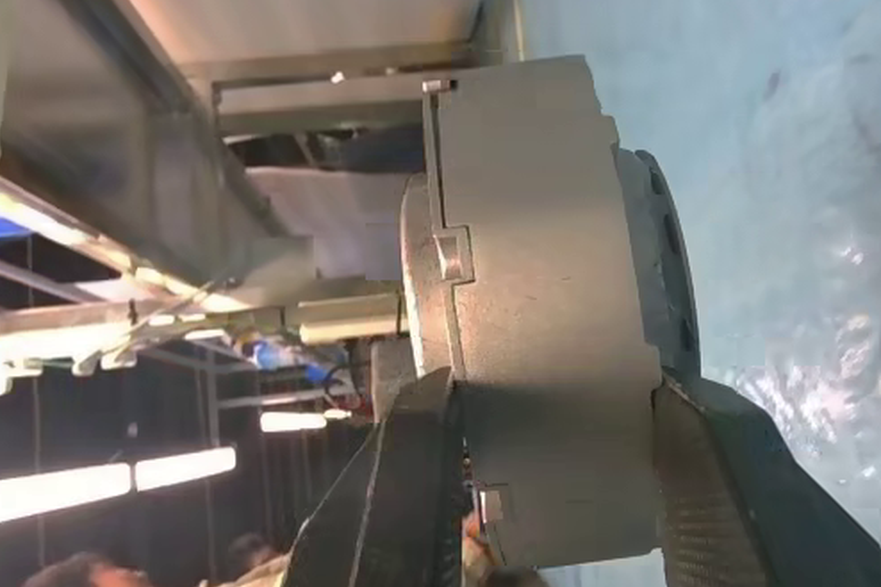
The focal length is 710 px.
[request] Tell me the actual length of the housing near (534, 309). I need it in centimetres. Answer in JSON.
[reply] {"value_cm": 7.5}
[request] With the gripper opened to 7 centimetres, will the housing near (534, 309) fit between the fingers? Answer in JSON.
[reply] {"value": true}
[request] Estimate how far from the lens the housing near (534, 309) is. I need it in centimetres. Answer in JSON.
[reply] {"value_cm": 9.2}
